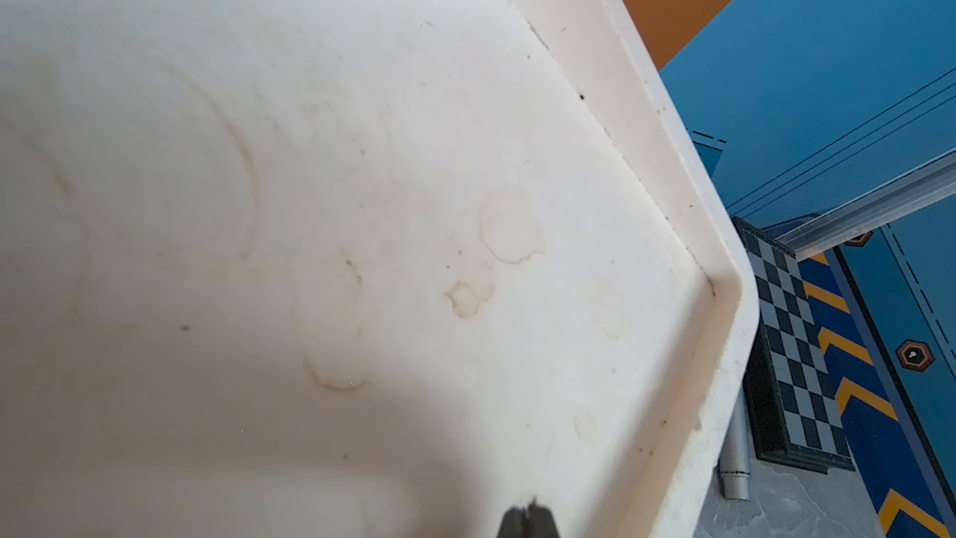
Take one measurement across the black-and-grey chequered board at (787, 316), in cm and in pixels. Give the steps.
Actual span ~ 30.0 cm
Opposite edges: (768, 240), (821, 452)
Span in the image = sqrt((821 - 768)**2 + (452 - 240)**2) = 219 px
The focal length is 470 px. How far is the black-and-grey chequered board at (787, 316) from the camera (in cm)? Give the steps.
Depth = focal length * actual span / span in the image = 470 * 30.0 / 219 = 64.4 cm
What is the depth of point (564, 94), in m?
0.17
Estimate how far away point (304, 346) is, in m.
0.10
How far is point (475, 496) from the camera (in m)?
0.11
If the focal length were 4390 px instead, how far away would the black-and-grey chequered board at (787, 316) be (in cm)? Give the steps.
Depth = focal length * actual span / span in the image = 4390 * 30.0 / 219 = 601.4 cm
